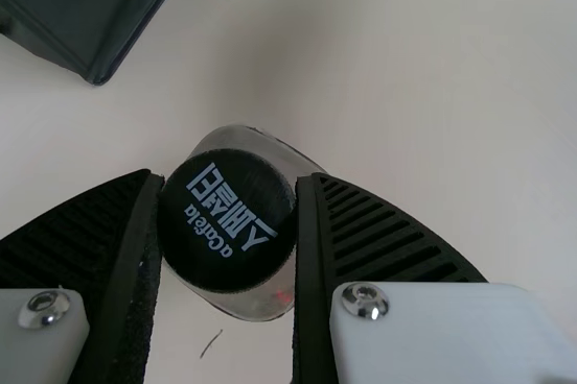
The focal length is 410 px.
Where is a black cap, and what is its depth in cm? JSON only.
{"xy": [225, 219], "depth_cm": 11.1}
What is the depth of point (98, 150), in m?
0.320
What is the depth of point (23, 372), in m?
0.057
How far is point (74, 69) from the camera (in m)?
0.323
